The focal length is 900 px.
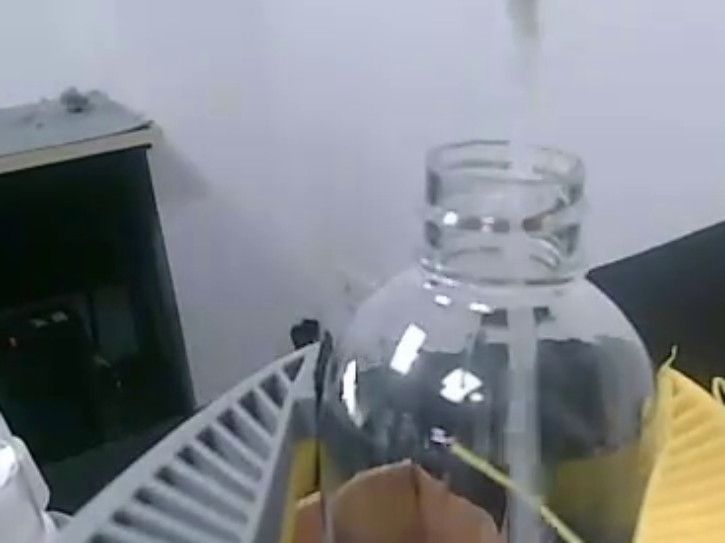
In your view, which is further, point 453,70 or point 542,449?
point 453,70

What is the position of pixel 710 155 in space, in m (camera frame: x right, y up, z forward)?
(0.316, 0.105, 0.791)

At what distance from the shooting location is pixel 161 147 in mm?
1589

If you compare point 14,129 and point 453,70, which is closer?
point 453,70

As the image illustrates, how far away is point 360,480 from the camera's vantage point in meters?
0.110

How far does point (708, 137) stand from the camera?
0.787 meters

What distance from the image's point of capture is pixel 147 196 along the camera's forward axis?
4.931ft

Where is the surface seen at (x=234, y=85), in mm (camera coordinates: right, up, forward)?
(-209, 303, 1469)

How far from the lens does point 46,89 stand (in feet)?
5.121

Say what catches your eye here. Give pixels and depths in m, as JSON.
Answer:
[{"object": "bottle", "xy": [467, 356], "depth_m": 0.105}]

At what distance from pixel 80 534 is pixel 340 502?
0.102 ft

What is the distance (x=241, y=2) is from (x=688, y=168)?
2.718 feet

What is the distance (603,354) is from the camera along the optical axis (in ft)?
0.354

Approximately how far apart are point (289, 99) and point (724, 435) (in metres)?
1.310

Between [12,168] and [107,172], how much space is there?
0.136 m

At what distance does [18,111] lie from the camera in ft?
5.147

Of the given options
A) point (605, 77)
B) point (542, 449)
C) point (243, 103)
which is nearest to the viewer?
point (542, 449)

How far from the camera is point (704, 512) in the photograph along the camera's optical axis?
97 millimetres
